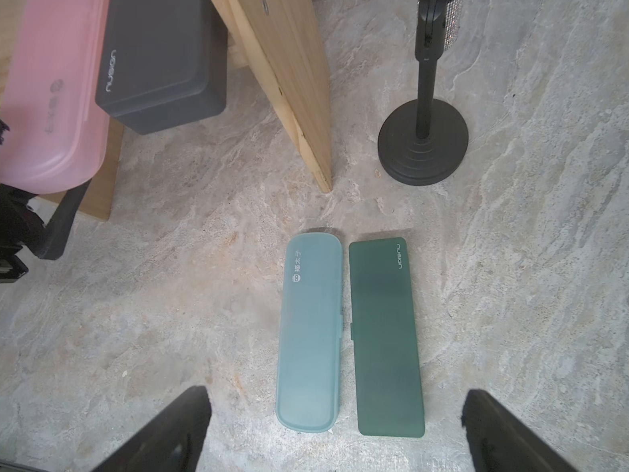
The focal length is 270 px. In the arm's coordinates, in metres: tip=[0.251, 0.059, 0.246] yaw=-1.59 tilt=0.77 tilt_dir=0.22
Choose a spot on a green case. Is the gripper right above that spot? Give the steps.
Green case: pixel (387, 374)
Where the gripper would land: (380, 351)
Offset right in the picture ~ 0.007 m
Offset up in the picture ~ -0.023 m
Picture right, in the arm's axes = (cos(yaw), sin(yaw)) = (cos(-1.59), sin(-1.59)) = (-0.019, -1.000)
Picture up, in the arm's axes = (-sin(yaw), cos(yaw)) = (1.000, -0.019)
Move = offset right * picture right + offset up * picture up = 0.007 * (-0.019, -1.000) + (-0.023) * (1.000, -0.019) = (-0.023, -0.007) m
New position = tip + move = (0.251, 0.059) + (-0.023, -0.007) = (0.228, 0.052) m
Length of the move = sqrt((-0.023)**2 + (-0.007)**2) = 0.024 m
Lined up (within 0.02 m)? 0.024 >= 0.02, so no
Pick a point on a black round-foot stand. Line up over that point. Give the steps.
Black round-foot stand: pixel (419, 161)
Where the gripper would land: (380, 351)
Offset right in the picture ~ 0.058 m
Offset up in the picture ~ 0.214 m
Picture right, in the arm's axes = (cos(yaw), sin(yaw)) = (cos(-1.59), sin(-1.59)) = (-0.019, -1.000)
Picture up, in the arm's axes = (-sin(yaw), cos(yaw)) = (1.000, -0.019)
Move = offset right * picture right + offset up * picture up = 0.058 * (-0.019, -1.000) + 0.214 * (1.000, -0.019) = (0.213, -0.062) m
New position = tip + move = (0.251, 0.059) + (0.213, -0.062) = (0.464, -0.003) m
Length of the move = sqrt(0.213**2 + (-0.062)**2) = 0.222 m
Already lined up (within 0.02 m)? 0.222 >= 0.02, so no
